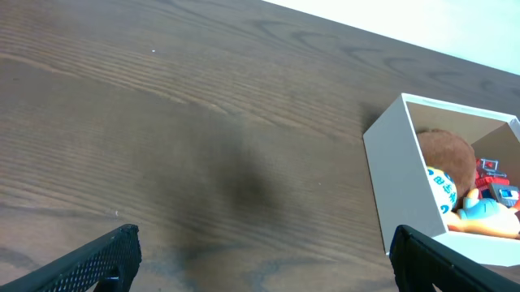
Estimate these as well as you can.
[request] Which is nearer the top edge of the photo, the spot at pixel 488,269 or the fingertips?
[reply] the fingertips
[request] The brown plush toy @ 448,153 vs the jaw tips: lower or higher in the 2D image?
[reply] higher
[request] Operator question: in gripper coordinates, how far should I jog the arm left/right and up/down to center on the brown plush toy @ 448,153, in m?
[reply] right by 0.234 meters, down by 0.081 meters
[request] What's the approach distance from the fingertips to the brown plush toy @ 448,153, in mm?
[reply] 222 millimeters
